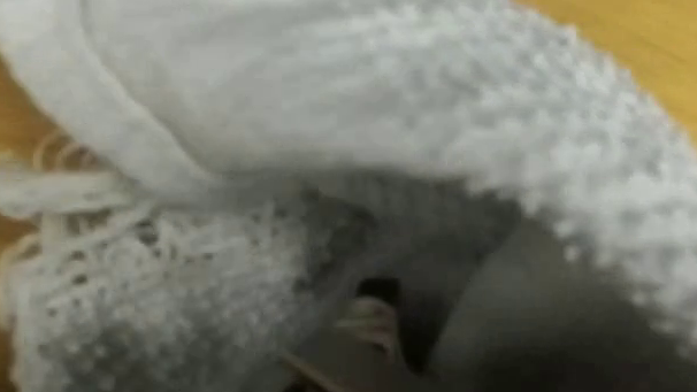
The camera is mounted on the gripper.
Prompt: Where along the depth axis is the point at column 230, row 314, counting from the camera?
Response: In this image, the depth of the point at column 230, row 314 is roughly 15.0 centimetres.

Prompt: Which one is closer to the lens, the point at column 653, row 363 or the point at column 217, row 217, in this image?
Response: Looking at the point at column 653, row 363 and the point at column 217, row 217, the camera sits closer to the point at column 653, row 363.

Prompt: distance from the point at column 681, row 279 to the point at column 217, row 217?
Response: The straight-line distance between the point at column 681, row 279 and the point at column 217, row 217 is 7.7 centimetres.

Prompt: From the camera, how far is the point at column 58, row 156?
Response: The point at column 58, row 156 is at a depth of 14.9 centimetres.

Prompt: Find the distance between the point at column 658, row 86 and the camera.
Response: Along the camera's viewing axis, the point at column 658, row 86 is 19.1 centimetres out.

